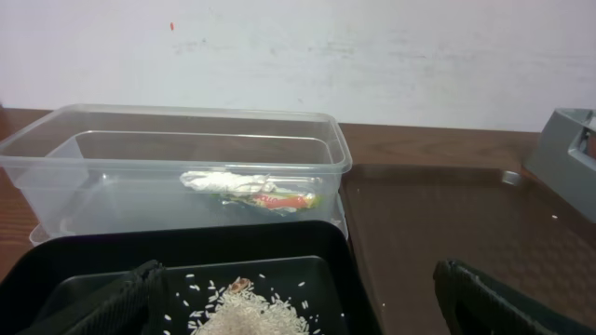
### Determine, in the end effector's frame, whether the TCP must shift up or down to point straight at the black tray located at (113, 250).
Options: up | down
down

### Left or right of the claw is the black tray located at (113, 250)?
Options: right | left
left

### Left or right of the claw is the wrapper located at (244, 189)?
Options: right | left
left

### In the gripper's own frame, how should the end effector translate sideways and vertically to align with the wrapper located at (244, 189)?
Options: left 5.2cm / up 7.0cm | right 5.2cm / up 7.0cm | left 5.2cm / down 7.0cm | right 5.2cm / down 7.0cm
left 5.2cm / down 7.0cm

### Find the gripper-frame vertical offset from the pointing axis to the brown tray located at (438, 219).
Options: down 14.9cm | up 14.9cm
down 14.9cm

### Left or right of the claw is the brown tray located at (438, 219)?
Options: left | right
right

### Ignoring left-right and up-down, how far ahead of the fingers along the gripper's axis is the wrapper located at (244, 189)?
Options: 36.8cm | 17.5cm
17.5cm

